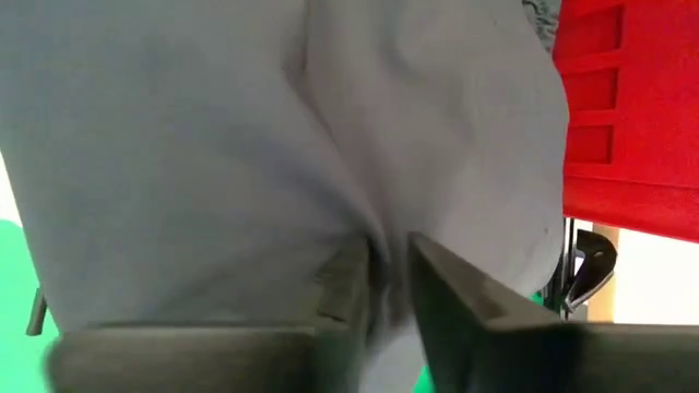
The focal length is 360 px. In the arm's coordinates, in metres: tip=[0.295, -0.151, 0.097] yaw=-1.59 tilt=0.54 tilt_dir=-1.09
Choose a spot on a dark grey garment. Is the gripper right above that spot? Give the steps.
Dark grey garment: at (377, 234)
Where the gripper would land: (382, 257)
Error right in the image ≈ -0.004 m
Error up in the image ≈ 0.008 m
Image right, in the arm's axes = (cos(yaw), sin(yaw)) = (cos(-1.59), sin(-1.59)) = (-0.019, -1.000)
Image up, in the arm's axes = (-sin(yaw), cos(yaw)) = (1.000, -0.019)
Move = error right × image right + error up × image up = -0.004 × (-0.019, -1.000) + 0.008 × (1.000, -0.019) = (0.008, 0.004) m
Goal = tip + move = (0.295, -0.151) + (0.008, 0.004) = (0.303, -0.147) m
Length of the move = √(0.008² + 0.004²) = 0.009 m
Lined up (within 0.02 m)? 0.009 < 0.02, so yes
